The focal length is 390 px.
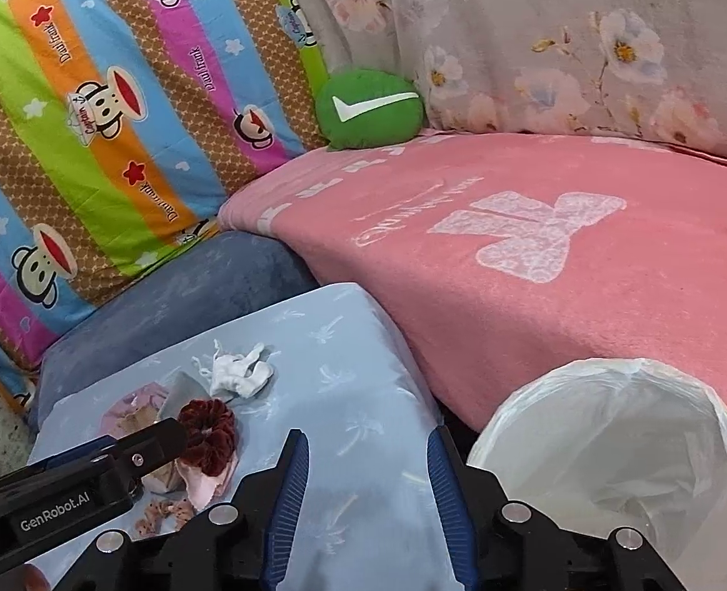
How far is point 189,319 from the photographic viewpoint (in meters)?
0.748

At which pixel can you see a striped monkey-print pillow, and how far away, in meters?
(71, 134), 0.727 meters

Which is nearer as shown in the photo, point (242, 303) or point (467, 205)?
point (467, 205)

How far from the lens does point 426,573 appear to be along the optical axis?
0.209 m

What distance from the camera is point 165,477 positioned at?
30.5 centimetres

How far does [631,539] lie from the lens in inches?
2.24

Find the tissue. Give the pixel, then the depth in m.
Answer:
(239, 371), 0.424 m

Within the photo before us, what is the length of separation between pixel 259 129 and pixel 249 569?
1.219m

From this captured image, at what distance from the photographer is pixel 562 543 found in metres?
0.061

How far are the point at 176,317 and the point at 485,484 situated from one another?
2.556 ft

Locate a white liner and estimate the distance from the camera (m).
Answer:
(634, 478), 0.306 m

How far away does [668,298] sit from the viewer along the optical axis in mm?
299

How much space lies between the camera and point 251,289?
0.816 metres

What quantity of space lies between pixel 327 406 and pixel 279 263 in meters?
0.528

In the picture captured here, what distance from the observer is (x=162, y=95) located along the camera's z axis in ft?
2.832

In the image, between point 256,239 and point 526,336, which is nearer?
point 526,336

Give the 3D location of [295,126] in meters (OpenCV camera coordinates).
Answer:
(-0.221, -0.566, 1.187)

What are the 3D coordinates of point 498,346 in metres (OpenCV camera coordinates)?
(0.147, 0.053, 0.403)

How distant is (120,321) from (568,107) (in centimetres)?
120.6

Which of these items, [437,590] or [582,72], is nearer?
[437,590]
